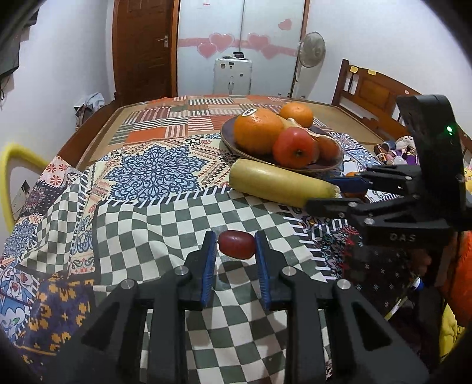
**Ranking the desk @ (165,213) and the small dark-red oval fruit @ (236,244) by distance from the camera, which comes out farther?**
The desk sits farther back.

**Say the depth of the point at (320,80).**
Estimated at 160.0 centimetres.

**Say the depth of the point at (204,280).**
The point at (204,280) sits about 7.5 centimetres away.

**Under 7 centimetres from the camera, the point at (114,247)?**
no

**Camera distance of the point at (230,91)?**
Looks like 160.9 centimetres.

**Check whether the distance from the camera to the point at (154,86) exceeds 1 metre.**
yes

